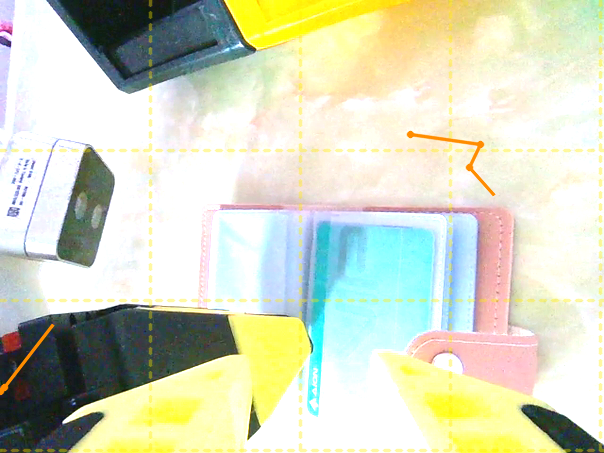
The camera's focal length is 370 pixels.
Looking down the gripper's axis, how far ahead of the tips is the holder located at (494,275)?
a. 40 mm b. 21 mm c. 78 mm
a. 40 mm
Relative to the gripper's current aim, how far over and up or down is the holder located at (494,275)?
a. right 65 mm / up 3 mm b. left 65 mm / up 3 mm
a. right 65 mm / up 3 mm
